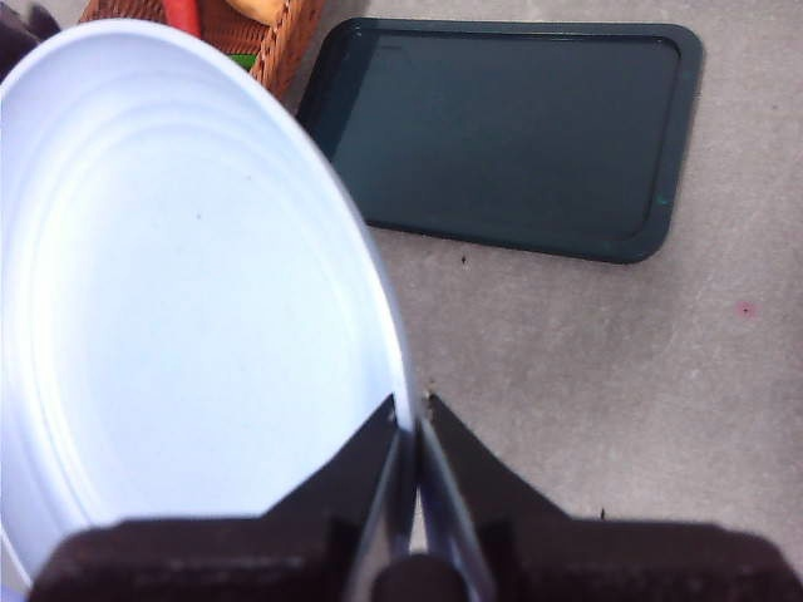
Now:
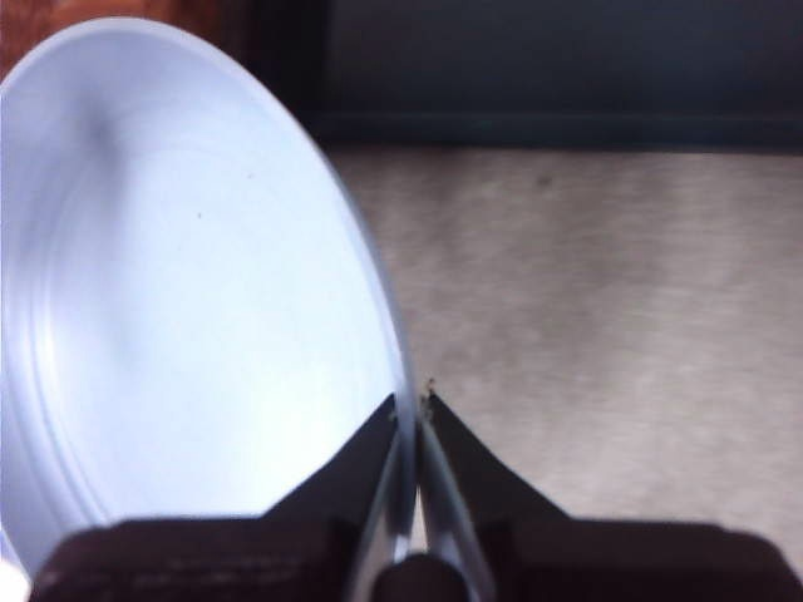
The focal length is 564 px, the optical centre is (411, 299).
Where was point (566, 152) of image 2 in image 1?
[475, 245]
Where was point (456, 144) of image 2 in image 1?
[410, 232]
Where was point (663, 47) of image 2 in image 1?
[532, 198]
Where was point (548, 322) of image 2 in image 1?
[453, 344]
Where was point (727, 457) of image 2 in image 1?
[551, 429]
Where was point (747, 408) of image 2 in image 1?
[563, 399]
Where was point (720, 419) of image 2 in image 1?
[548, 406]
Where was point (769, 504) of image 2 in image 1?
[574, 460]
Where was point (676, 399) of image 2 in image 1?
[525, 393]
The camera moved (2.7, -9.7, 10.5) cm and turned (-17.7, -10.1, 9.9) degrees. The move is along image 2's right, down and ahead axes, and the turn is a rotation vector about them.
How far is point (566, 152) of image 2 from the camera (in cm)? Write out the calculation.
Match in image 1: (475, 245)
Lens distortion: small
With the camera's turn undone = (475, 245) rotated by (17.7, 10.1, -9.9) degrees = (561, 31)
Parallax in y = 31 − 152 = -121 px
Pixels from centre = 31 − 299 = -268 px
Depth = (focal length × move down − pixels from centre × move ahead) ÷ parallax = (564 × (-9.7) − (-268) × 10.5) ÷ (-121) = (-5470.8 − (-2814)) ÷ (-121) = -2656.8 ÷ (-121) = 22.0 cm
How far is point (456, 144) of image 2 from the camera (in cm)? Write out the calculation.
Match in image 1: (410, 232)
Lens distortion: small
With the camera's turn undone = (410, 232) rotated by (17.7, 10.1, -9.9) degrees = (486, 32)
Parallax in y = 32 − 144 = -112 px
Pixels from centre = 32 − 299 = -267 px
Depth = (focal length × move down − pixels from centre × move ahead) ÷ parallax = (564 × (-9.7) − (-267) × 10.5) ÷ (-112) = (-5470.8 − (-2803.5)) ÷ (-112) = -2667.3 ÷ (-112) = 23.8 cm
